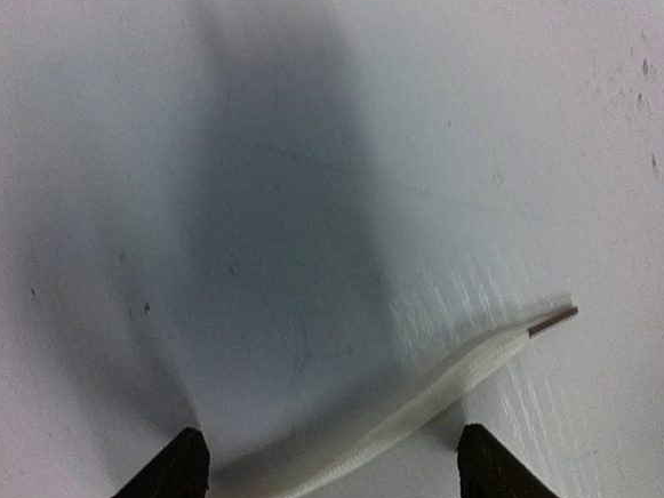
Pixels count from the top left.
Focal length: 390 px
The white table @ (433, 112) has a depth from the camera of 0.09 m.
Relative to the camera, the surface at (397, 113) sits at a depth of 0.09 m.
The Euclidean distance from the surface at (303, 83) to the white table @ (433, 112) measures 0.03 m.
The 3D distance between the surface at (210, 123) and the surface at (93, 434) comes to 0.10 m.
